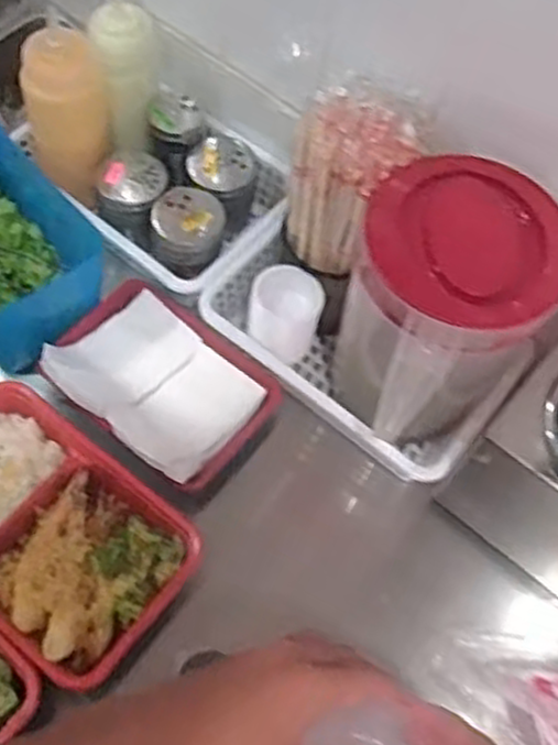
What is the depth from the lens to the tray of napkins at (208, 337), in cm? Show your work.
Opposite edges: (95, 306), (241, 453)
Actual size parallel to the image plane: about 17.2 cm
Size in pixels = sqrt((241 - 95)^2 + (453 - 306)^2) = 207 px
Focal length: about 830 px
Distance from the camera = focal length * actual size / size in pixels = 830 * 17.2 / 207 = 69.0 cm
